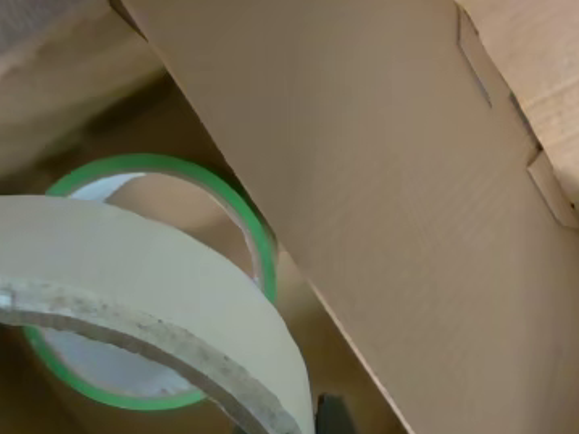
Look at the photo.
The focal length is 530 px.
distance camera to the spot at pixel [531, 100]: 8 in
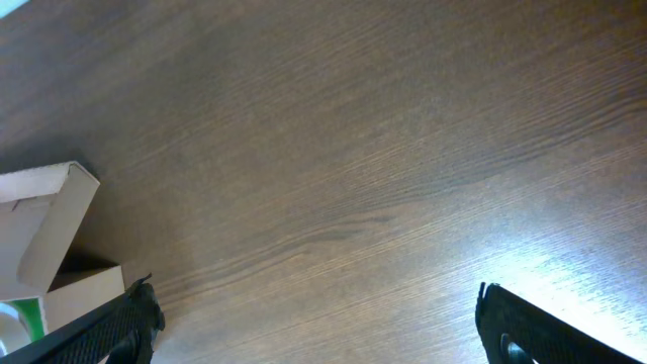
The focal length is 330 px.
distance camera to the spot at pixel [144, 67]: 15 in
